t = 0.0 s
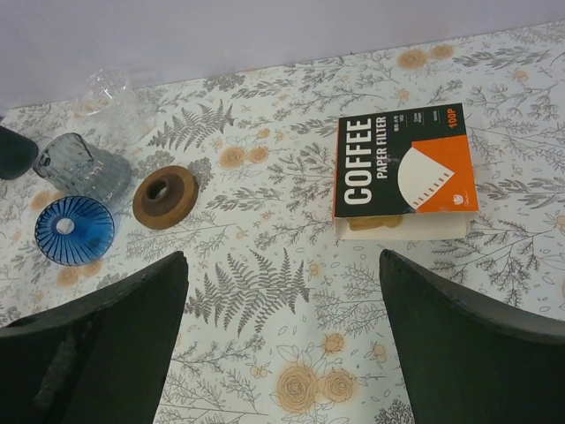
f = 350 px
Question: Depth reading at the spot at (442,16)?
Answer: Roughly 46.4cm.

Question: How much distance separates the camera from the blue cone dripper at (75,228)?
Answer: Its depth is about 47.2cm.

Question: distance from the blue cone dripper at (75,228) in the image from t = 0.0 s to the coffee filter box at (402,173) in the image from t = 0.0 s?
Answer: Approximately 42.9cm.

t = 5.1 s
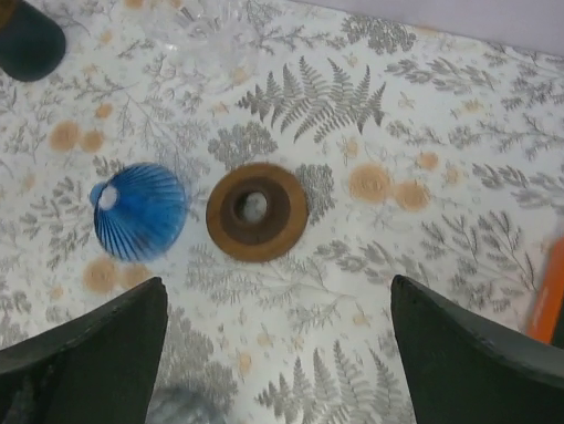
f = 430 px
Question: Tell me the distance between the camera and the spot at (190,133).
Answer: Around 47.6cm.

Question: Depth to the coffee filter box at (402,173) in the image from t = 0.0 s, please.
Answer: Roughly 34.8cm.

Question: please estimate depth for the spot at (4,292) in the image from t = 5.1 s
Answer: It's 46.3cm away.

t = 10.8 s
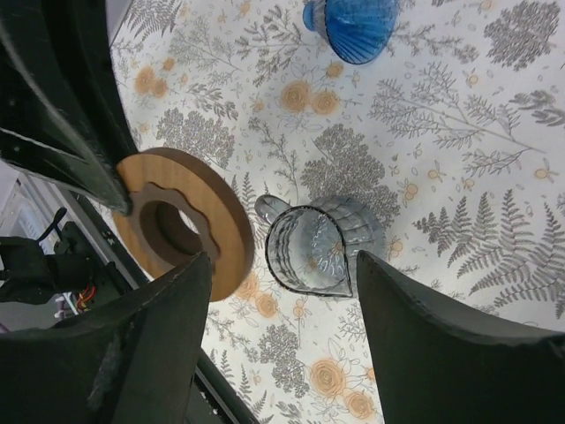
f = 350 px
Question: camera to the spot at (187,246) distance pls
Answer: It's about 22.0cm away.

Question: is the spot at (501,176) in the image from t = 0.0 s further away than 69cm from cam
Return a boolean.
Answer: False

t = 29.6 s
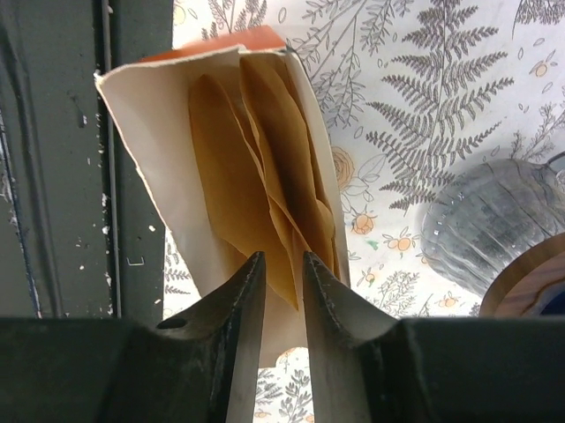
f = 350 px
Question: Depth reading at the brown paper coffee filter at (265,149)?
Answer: The depth is 15.7cm.

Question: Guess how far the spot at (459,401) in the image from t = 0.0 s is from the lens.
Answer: About 8.2cm from the camera.

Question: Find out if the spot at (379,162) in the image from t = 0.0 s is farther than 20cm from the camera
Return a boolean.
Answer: True

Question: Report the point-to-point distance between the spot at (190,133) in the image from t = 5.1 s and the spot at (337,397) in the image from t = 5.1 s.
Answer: Around 30.7cm.

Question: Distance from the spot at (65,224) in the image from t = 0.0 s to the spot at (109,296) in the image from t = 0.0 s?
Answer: It comes to 44.7cm.

